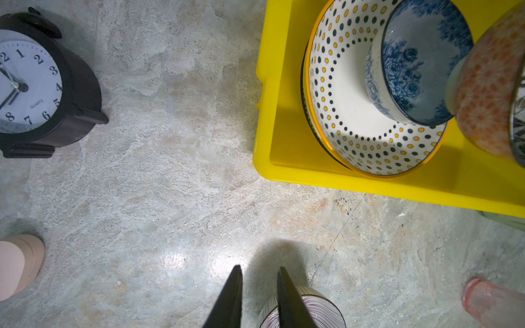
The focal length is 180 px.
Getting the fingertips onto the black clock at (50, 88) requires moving 7.9 inches left, 2.9 inches up and 5.3 inches forward.
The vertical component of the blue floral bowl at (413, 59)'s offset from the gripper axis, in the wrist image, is 3.9 inches up.
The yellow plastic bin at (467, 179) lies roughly 15.1 inches from the fingertips.
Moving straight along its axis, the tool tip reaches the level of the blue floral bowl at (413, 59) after 7.4 inches.
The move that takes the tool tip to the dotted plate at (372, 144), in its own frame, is 5.8 inches right, 0.3 inches up and 6.3 inches forward.
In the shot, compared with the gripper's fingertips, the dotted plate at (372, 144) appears higher.
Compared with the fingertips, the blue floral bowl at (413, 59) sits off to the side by 7.4 inches right.
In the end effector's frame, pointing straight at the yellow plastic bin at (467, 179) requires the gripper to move down.
